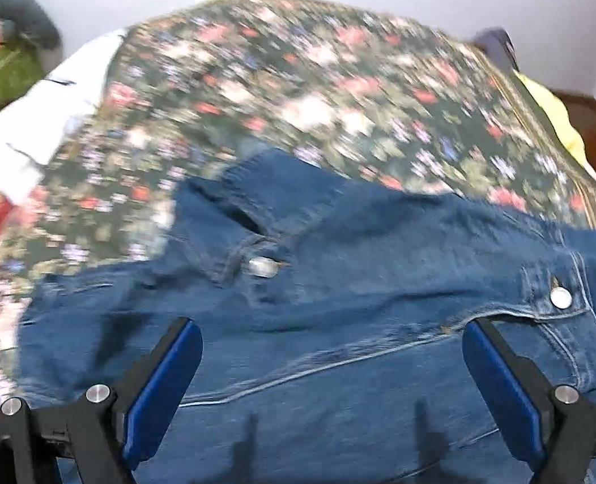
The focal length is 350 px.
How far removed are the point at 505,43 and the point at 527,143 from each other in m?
1.329

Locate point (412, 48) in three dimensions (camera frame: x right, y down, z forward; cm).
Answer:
(18.9, -33.0, 50.3)

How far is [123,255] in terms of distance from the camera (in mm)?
321

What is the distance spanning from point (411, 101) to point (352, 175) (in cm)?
12.0

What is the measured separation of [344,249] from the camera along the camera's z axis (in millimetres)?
283

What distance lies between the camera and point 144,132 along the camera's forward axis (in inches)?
15.07

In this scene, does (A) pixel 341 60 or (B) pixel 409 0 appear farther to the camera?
(B) pixel 409 0

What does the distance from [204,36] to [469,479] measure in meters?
0.711

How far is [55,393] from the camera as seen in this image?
18.7 centimetres

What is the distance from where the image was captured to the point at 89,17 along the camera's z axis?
107.2 centimetres

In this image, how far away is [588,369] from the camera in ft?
0.571

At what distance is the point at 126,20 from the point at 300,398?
157.9 centimetres

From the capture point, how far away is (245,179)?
29.4 centimetres

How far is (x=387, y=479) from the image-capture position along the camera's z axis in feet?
0.565

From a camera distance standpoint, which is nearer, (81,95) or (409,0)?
(81,95)

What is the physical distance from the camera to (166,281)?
0.292 m

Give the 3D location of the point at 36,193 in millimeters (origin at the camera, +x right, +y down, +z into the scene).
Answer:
(-323, -53, 334)

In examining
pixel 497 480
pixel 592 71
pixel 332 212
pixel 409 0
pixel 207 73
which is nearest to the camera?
pixel 497 480

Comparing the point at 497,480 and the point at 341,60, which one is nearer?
the point at 497,480

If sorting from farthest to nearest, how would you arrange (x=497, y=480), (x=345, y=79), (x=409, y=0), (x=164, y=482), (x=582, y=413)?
(x=409, y=0) > (x=345, y=79) > (x=164, y=482) > (x=497, y=480) > (x=582, y=413)

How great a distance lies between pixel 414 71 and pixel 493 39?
1.247 metres

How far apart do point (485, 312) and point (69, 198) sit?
433 millimetres

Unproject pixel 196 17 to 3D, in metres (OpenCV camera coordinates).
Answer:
(-0.219, -0.450, 0.578)
